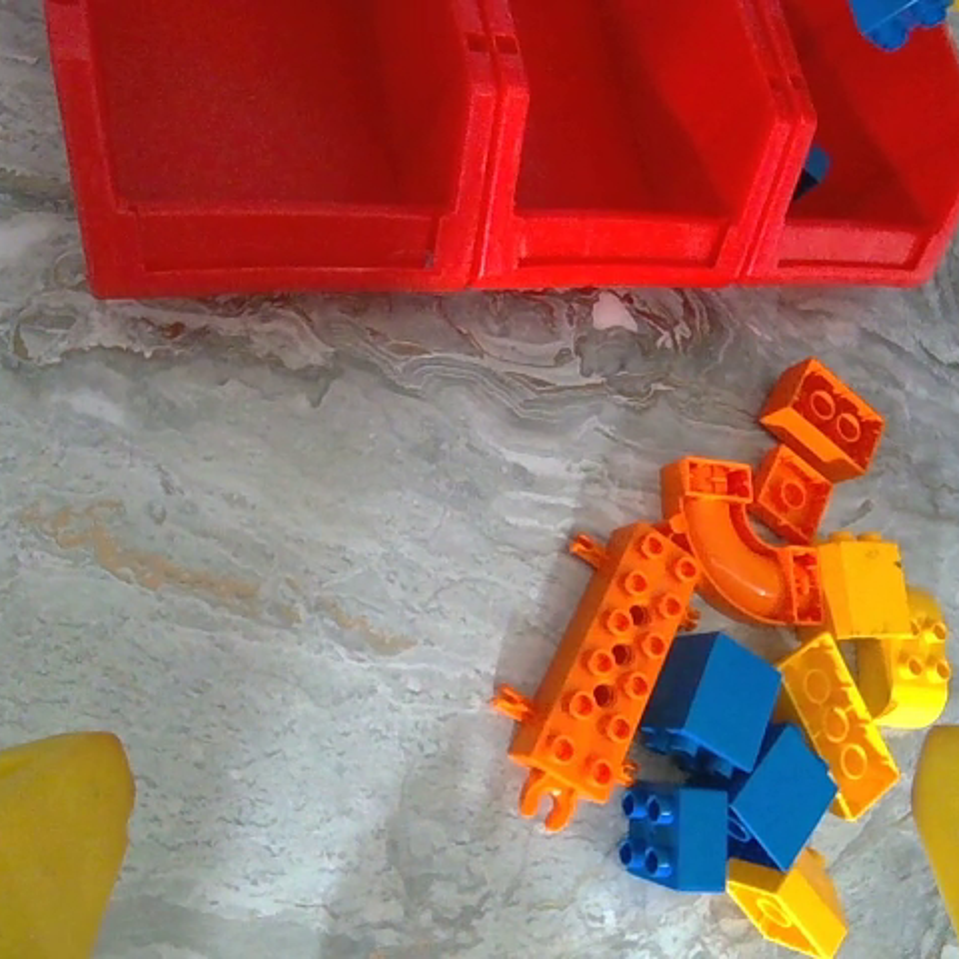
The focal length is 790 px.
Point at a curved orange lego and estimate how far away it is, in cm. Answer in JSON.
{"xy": [758, 580], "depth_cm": 31.3}
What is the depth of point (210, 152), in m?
0.279
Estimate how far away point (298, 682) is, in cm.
24.8
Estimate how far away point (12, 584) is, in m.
0.225
